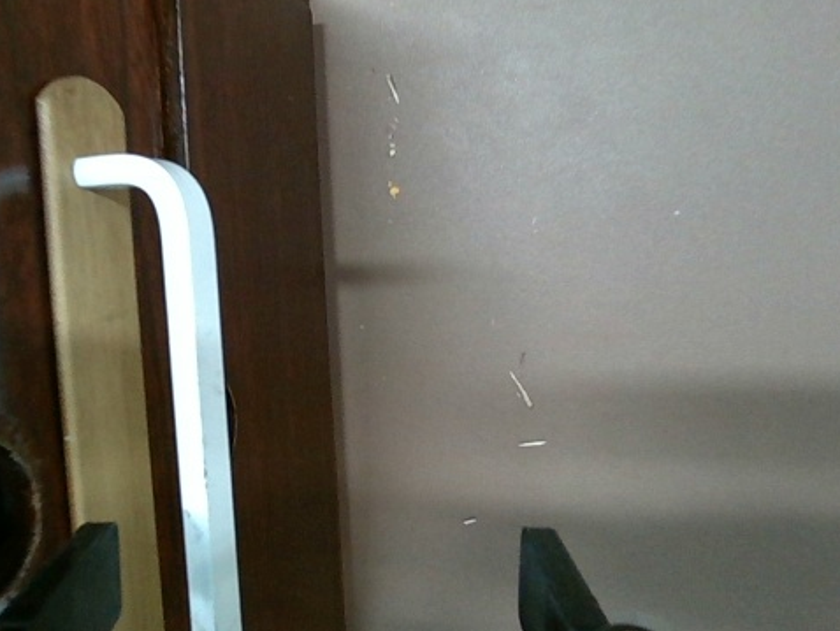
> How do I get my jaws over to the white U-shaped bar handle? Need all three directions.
3.4 cm to the left, 8.3 cm up and 0.3 cm forward, relative to the hand.
